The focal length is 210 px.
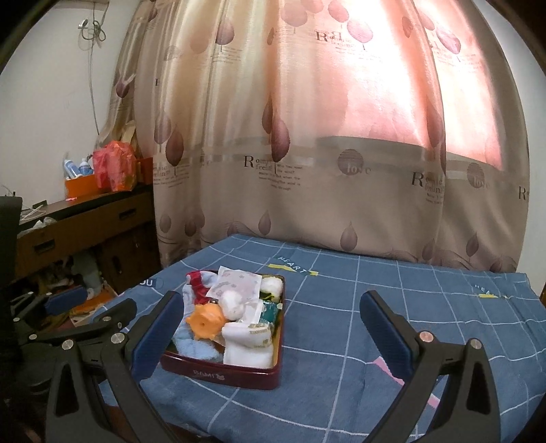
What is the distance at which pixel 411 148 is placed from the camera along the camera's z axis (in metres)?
0.465

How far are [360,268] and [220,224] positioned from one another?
0.529 metres

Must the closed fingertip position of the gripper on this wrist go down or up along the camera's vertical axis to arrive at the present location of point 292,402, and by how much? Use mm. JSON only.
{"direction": "down", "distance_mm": 178}

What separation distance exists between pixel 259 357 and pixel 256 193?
0.560m

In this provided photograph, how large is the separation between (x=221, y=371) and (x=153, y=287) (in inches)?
12.02

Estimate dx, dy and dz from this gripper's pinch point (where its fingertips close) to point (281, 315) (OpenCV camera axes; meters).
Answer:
(0.014, 0.099, 0.191)

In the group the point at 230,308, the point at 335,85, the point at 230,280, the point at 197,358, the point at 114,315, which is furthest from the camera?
the point at 335,85

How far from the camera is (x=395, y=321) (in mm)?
73

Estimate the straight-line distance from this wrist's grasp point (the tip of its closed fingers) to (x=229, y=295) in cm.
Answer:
18.2

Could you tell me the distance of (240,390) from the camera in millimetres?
215

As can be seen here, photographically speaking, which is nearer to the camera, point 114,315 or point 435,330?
point 114,315

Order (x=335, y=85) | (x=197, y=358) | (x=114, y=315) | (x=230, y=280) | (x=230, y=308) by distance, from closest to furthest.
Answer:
(x=114, y=315), (x=197, y=358), (x=230, y=308), (x=230, y=280), (x=335, y=85)

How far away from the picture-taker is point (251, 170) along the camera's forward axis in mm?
700

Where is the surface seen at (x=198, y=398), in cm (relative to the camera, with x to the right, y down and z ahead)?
(-9.3, 21.4, 19.3)

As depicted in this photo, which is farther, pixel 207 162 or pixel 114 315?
pixel 207 162

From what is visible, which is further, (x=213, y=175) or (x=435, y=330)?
(x=213, y=175)

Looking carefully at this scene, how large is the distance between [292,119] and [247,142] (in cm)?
19.0

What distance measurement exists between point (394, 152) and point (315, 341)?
0.529 m

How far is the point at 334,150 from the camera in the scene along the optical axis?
55.6 cm

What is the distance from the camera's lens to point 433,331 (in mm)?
282

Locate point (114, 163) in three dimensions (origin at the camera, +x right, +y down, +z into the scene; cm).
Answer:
(-68.1, -29.5, 69.0)

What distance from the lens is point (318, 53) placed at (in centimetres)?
46.5

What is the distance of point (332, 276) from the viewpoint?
0.513 m

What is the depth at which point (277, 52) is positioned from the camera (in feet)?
1.590

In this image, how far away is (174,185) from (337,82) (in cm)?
68.0

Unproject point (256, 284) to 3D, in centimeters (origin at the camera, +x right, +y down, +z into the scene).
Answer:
(-2.8, 9.5, 37.1)

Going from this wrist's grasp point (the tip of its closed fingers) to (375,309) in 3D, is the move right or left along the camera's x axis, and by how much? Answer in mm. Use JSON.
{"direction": "right", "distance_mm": 49}
